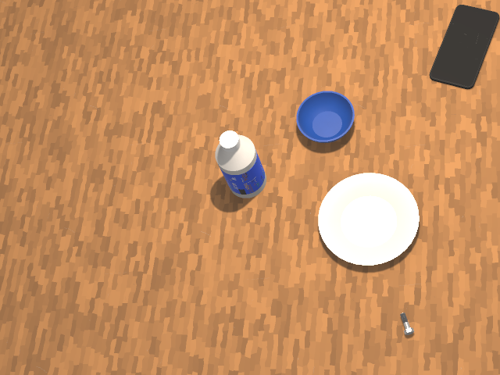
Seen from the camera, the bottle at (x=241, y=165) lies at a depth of 4.5 feet.
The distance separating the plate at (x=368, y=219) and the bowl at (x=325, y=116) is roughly 0.7 feet.
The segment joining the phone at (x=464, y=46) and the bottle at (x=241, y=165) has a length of 1.5 feet.
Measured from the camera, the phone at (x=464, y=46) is 5.0 feet away.
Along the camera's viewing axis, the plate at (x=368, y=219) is 4.6 feet out.
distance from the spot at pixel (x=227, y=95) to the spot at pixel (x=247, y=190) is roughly 0.7 feet
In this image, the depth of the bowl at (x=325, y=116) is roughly 5.0 feet.
